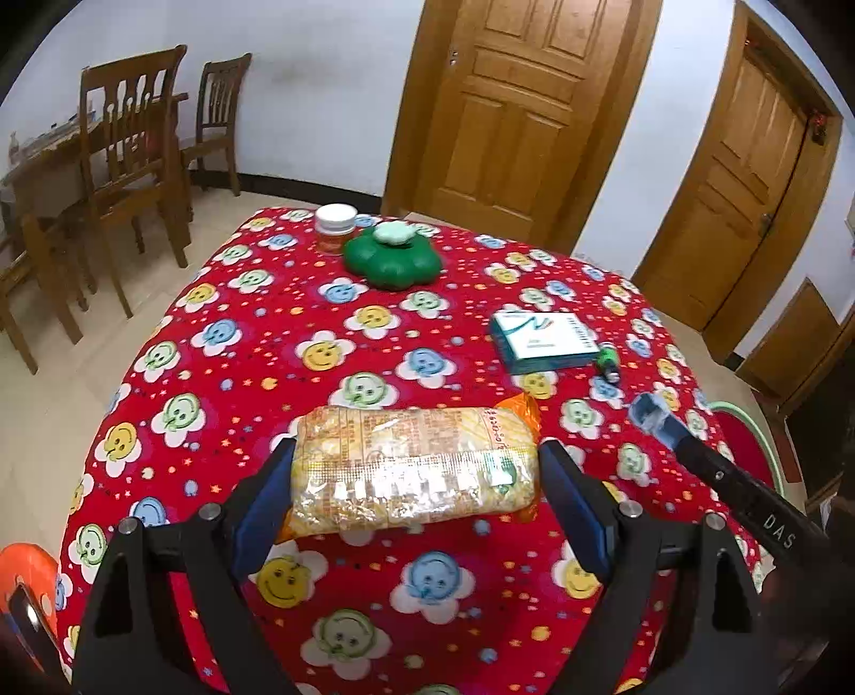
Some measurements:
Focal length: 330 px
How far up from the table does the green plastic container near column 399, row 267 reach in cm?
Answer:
2.3
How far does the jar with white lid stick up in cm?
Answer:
4.1
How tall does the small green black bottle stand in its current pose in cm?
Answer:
1.5
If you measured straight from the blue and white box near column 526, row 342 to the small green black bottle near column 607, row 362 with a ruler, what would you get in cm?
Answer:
8.7
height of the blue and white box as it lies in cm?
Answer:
2.1
